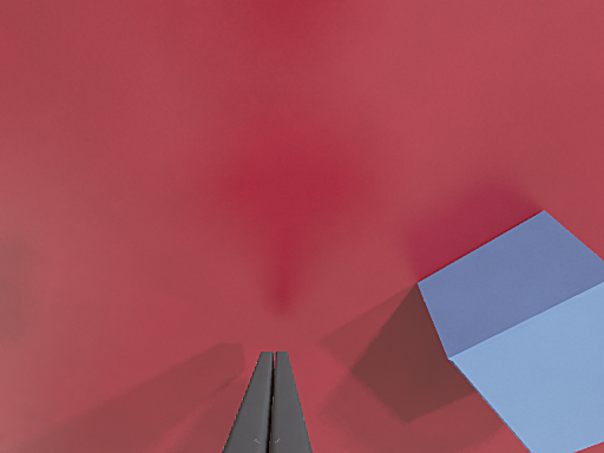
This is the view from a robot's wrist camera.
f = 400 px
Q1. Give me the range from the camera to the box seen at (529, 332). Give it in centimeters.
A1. 10.5 centimetres.

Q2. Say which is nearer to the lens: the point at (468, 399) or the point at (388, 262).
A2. The point at (388, 262).

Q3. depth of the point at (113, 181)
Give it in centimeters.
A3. 12.3 centimetres.

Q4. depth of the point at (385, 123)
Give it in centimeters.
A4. 11.4 centimetres.

